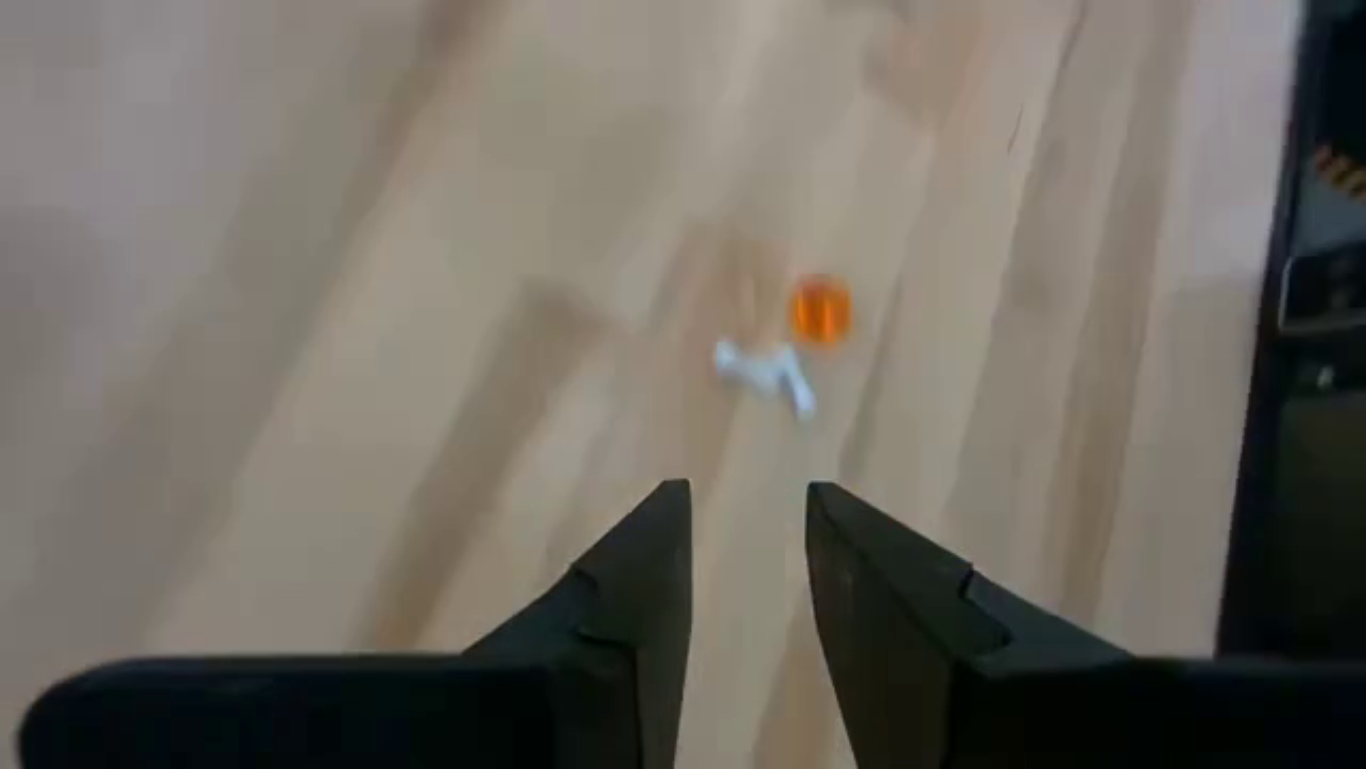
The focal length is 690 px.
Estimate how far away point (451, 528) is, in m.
0.213
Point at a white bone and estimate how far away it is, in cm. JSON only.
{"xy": [765, 372], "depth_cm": 25.0}
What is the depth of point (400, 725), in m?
0.036
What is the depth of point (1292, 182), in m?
0.350
